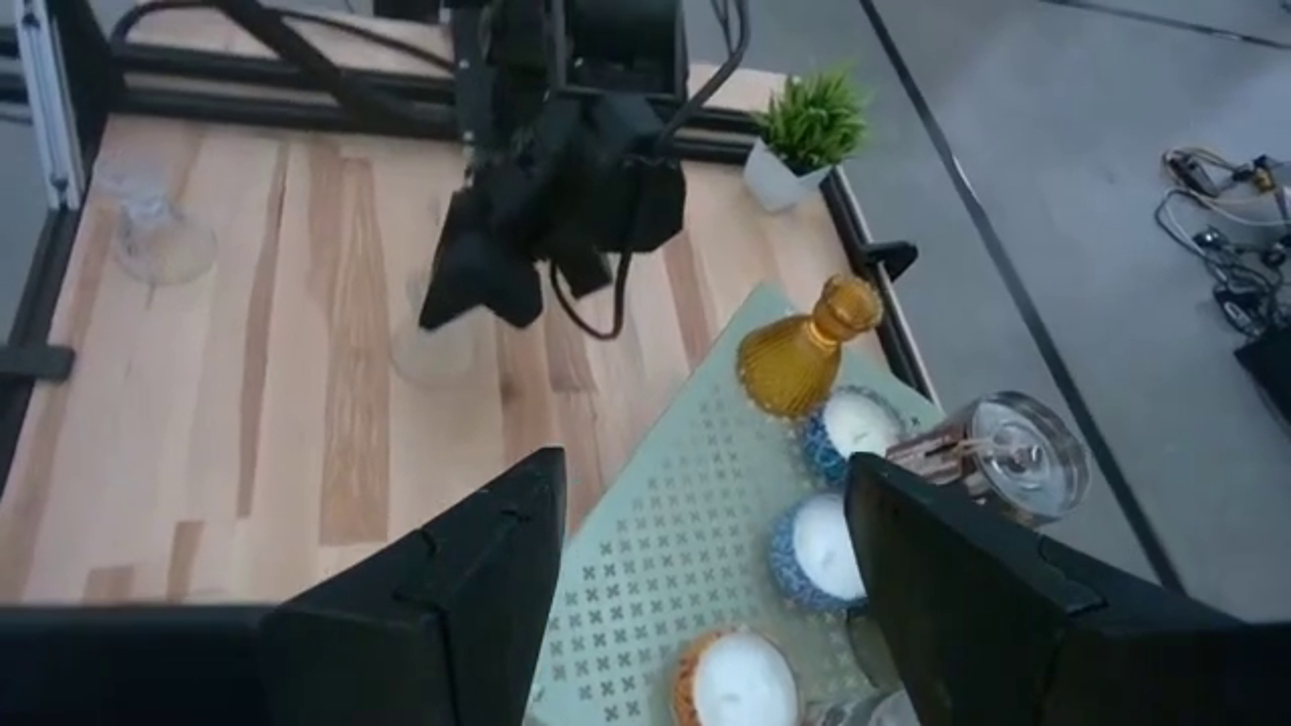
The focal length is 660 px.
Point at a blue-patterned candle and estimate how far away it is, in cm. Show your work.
Pixel: (813, 561)
Edges: (799, 502), (825, 610)
Apparent span = sqrt((825 - 799)^2 + (610 - 502)^2) = 111 px
Actual span: about 5.8 cm
Distance = focal length * actual span / apparent span = 660 * 5.8 / 111 = 34.5 cm
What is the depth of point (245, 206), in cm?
56.8
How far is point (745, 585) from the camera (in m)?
0.366
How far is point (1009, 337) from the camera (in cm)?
209.9
